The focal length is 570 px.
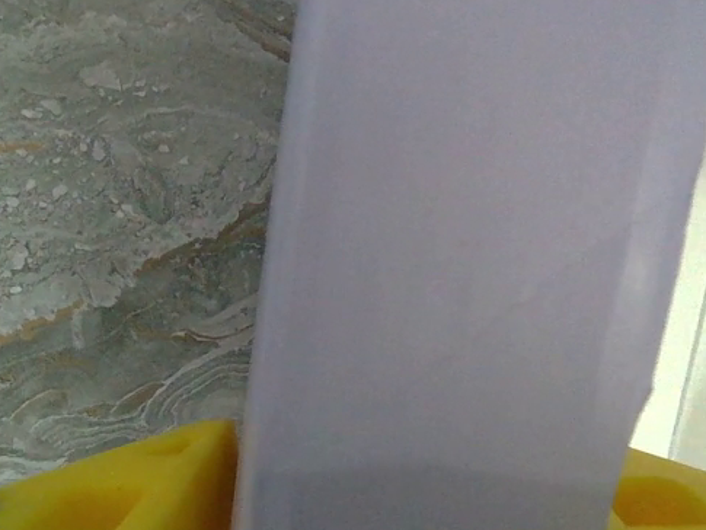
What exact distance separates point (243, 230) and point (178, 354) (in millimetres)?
45

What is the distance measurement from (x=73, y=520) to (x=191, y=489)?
1.5 centimetres

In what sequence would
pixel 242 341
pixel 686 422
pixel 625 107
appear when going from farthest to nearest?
1. pixel 686 422
2. pixel 242 341
3. pixel 625 107

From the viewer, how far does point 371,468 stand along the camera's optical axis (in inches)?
2.41

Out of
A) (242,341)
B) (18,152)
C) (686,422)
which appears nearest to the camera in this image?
(18,152)

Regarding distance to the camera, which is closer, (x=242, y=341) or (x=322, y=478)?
(x=322, y=478)

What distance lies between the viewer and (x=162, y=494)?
0.223 ft

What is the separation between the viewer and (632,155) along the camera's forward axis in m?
0.053

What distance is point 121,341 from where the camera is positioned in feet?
0.590

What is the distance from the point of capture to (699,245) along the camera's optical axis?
0.255 metres

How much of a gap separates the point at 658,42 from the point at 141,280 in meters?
0.160

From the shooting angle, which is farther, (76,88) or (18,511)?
(76,88)

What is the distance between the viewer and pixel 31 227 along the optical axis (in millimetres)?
165

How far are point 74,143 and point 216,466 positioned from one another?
0.120 meters

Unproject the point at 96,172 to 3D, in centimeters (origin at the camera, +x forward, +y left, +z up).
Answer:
(16.7, 7.5, 2.7)

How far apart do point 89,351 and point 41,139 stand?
65 millimetres

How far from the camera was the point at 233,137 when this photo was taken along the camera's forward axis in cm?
17.8

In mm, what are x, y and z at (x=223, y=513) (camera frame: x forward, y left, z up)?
(86, 19, -37)

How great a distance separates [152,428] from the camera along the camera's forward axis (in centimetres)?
18.9

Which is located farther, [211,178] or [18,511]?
[211,178]

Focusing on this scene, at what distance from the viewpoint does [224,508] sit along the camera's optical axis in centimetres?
8.7

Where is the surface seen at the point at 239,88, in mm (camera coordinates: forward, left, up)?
(175, 35, 55)

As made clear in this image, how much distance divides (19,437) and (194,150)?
0.102 m
